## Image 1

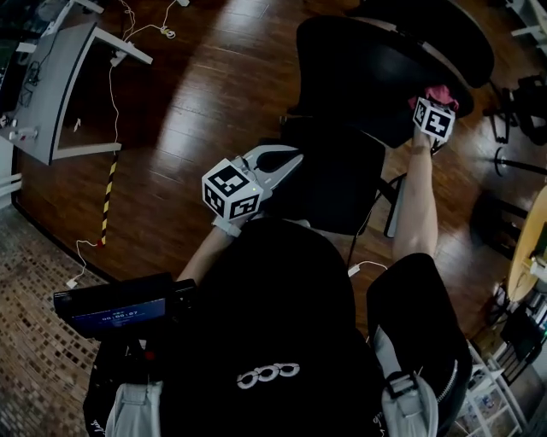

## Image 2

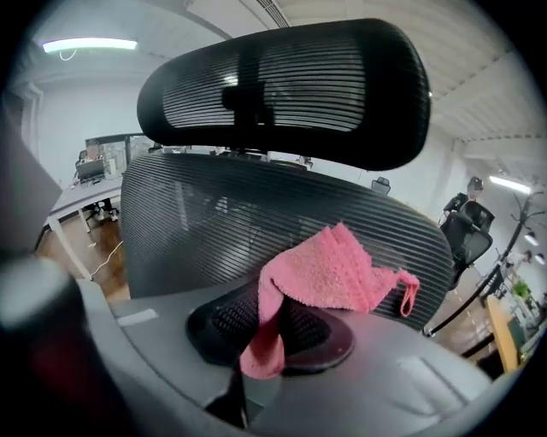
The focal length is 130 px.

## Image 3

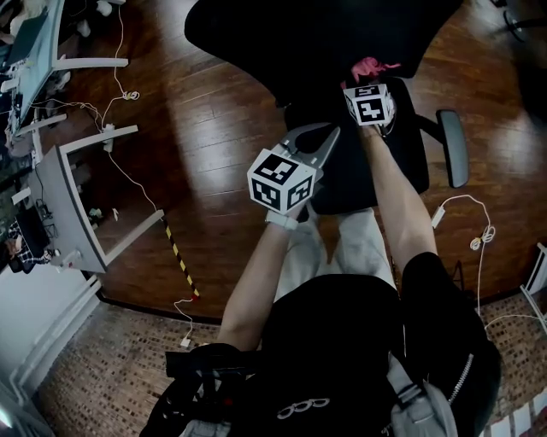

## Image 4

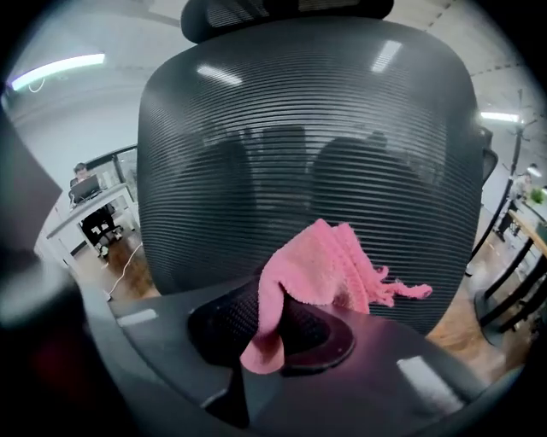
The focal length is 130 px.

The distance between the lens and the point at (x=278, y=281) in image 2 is 0.080 m.
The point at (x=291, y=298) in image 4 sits 0.082 m from the camera.
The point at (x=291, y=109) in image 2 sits 0.097 m from the camera.
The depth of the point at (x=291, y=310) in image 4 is 0.078 m.
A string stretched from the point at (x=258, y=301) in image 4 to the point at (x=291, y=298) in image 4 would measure 0.024 m.
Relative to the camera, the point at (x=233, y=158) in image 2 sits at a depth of 0.114 m.
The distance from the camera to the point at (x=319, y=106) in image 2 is 0.083 m.
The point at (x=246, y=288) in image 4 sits 0.077 m from the camera.
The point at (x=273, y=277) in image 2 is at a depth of 0.082 m.
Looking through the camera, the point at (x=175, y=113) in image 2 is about 0.130 m away.
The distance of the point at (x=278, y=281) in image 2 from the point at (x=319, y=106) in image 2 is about 0.137 m.
